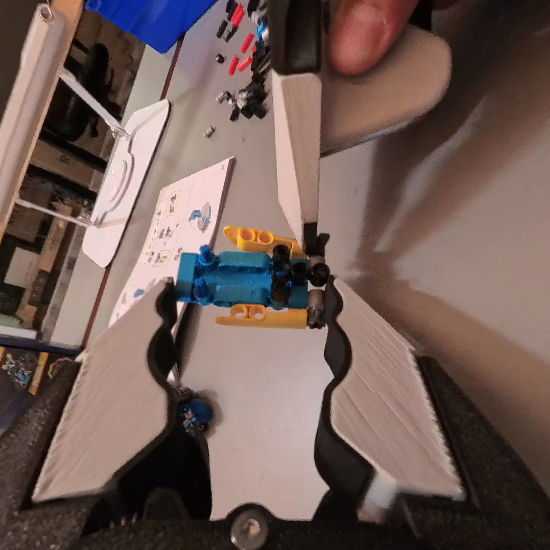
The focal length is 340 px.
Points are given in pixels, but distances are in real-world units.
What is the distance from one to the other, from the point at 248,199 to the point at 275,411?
15.0 cm

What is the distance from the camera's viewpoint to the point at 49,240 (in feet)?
11.434

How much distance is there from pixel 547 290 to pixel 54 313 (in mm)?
3802

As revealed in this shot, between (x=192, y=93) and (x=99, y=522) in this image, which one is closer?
(x=99, y=522)

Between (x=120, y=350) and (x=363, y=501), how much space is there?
2.72 inches

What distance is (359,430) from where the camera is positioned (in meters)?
0.069

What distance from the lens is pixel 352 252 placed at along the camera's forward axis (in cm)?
17.4

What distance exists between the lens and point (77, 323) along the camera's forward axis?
1.467 feet

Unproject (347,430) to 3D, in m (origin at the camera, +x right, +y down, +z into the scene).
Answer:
(0.015, 0.033, 0.069)

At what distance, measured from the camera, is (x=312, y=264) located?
144 millimetres

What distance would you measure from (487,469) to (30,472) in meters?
0.086

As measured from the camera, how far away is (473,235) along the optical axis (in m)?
0.138

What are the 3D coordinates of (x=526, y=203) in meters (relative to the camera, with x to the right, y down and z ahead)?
(0.088, -0.024, 0.129)

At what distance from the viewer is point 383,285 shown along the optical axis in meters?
0.156

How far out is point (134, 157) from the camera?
0.465 meters

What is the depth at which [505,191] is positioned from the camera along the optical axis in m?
0.136

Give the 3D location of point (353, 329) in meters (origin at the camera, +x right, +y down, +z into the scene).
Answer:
(0.023, 0.017, 0.102)

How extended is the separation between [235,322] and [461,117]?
13.0 centimetres

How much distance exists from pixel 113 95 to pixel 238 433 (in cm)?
350.0
